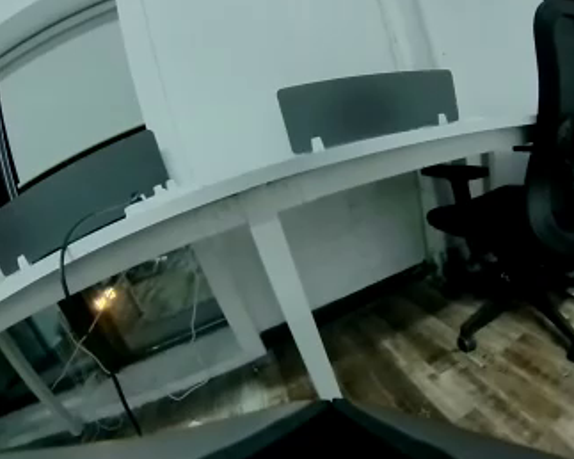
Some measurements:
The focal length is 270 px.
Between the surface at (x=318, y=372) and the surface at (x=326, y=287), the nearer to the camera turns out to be the surface at (x=318, y=372).
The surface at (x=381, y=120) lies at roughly 100.3 centimeters from the camera.
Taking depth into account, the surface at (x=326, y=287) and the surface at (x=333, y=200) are 40.2 centimeters apart.
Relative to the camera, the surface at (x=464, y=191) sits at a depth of 70.7 centimeters.
